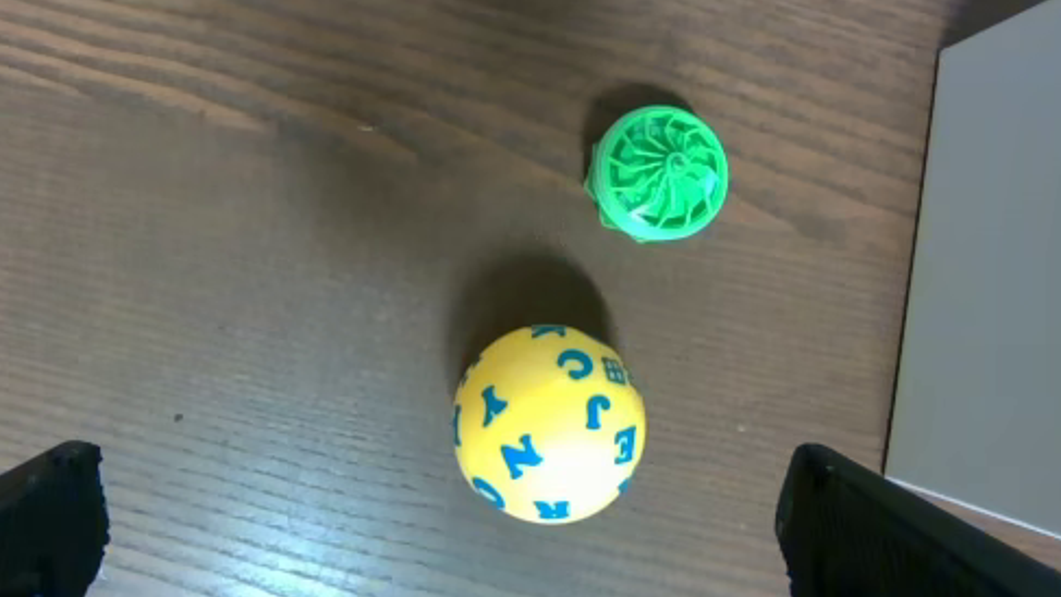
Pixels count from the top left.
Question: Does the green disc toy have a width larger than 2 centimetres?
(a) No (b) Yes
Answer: (b)

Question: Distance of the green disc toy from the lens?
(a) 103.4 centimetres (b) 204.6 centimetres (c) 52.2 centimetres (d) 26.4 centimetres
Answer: (d)

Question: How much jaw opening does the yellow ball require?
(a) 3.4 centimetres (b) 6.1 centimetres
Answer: (b)

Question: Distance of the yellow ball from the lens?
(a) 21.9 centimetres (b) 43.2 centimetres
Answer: (a)

